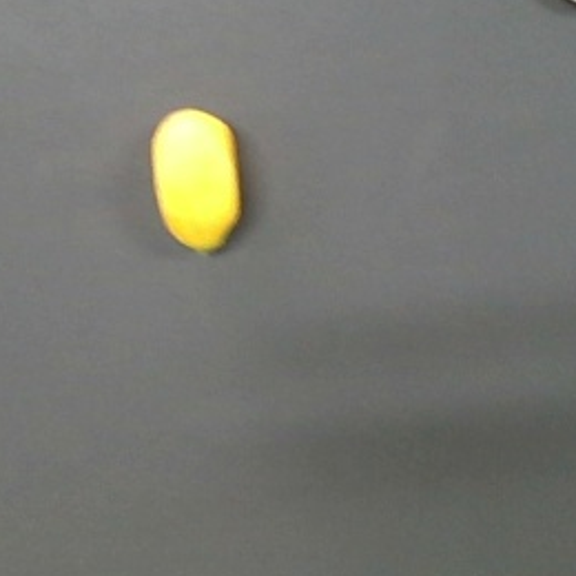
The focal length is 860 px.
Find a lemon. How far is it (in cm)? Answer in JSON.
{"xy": [200, 180], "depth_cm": 49.1}
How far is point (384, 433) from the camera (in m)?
0.57
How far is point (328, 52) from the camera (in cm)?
51.0
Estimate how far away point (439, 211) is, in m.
0.53
